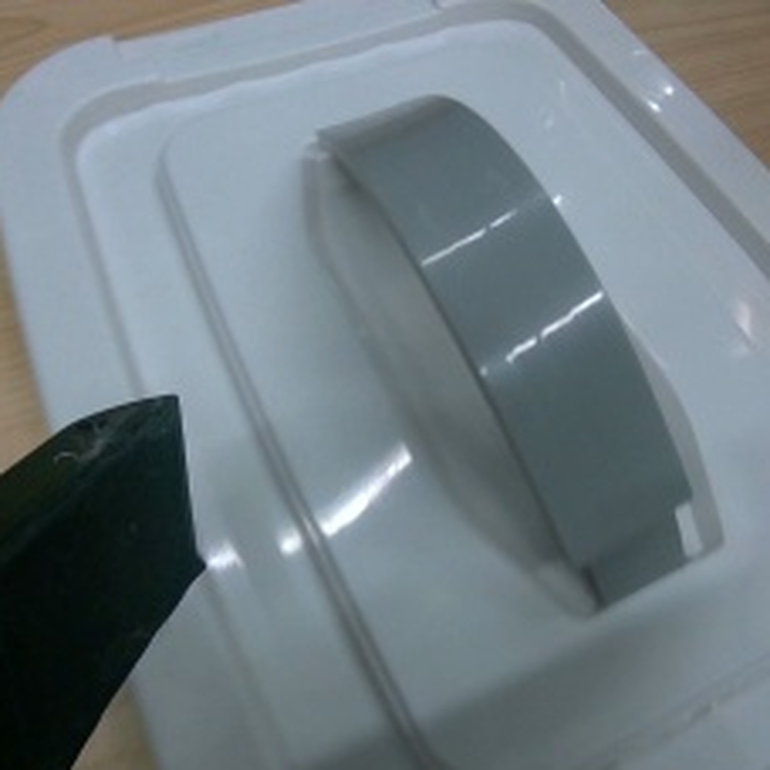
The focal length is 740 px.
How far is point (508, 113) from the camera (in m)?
0.203
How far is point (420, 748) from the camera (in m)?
0.125
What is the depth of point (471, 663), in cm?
13.2
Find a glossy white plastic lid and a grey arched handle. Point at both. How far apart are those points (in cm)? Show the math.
Glossy white plastic lid: pixel (393, 666), depth ≈ 13.1 cm
Grey arched handle: pixel (450, 187), depth ≈ 12.3 cm
Gap in the image plane ≈ 8.4 cm
Depth gap = 13.1 - 12.3 = 0.8 cm
Distance = sqrt(gap in the image plane^2 + depth gap^2) = sqrt(8.4^2 + 0.8^2) = 8.4 cm
